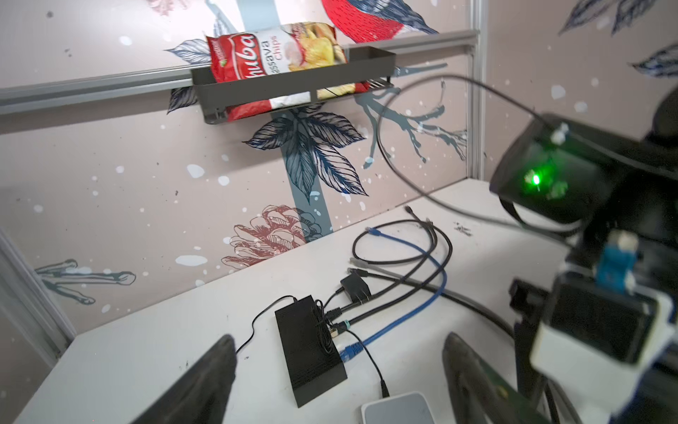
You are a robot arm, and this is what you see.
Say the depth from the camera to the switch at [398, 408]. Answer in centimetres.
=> 25
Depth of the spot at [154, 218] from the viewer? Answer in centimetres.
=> 53
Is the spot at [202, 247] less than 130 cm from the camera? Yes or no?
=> yes
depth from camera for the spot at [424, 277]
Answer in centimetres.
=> 45
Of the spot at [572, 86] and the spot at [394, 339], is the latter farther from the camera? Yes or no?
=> no
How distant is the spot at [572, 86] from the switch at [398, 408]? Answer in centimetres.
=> 76
